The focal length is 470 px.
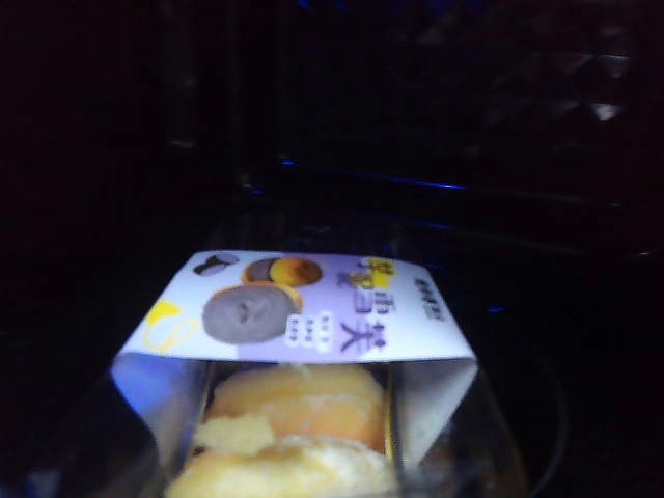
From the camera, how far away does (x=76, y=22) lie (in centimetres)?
21.8

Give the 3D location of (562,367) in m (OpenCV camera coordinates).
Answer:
(0.097, 0.052, 0.205)

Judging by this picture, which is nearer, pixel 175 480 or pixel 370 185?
pixel 175 480

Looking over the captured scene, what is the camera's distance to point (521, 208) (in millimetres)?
327

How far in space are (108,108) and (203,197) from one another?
0.308 ft

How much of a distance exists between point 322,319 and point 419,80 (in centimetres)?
26.7

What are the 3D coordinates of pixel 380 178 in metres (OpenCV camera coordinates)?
(0.031, -0.051, 0.349)

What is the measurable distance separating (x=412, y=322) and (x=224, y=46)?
0.28 meters

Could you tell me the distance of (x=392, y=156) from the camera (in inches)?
13.44

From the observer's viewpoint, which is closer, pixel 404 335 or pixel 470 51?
pixel 404 335

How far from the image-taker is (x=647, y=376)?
0.656 feet

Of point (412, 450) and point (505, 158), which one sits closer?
point (412, 450)

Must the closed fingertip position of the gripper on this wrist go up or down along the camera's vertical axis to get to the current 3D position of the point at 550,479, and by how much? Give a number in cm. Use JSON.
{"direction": "down", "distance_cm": 3.6}

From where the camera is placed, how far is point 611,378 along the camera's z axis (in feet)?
0.65

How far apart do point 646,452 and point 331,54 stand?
28.2 cm

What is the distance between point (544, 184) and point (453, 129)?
72 mm

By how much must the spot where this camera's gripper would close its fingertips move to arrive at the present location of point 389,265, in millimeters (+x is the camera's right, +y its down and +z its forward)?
(21, -33, 17)

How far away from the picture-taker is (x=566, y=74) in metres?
0.30

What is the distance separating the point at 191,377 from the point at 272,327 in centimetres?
1.7

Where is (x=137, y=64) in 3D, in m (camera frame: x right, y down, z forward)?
(-0.109, -0.100, 0.259)

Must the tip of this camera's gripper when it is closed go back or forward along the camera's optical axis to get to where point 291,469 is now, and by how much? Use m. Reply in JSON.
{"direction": "back", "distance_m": 0.021}

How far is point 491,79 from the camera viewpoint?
308 millimetres

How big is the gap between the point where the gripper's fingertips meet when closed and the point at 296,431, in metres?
0.02

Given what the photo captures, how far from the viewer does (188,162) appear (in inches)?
12.16

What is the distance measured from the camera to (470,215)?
32.8 centimetres
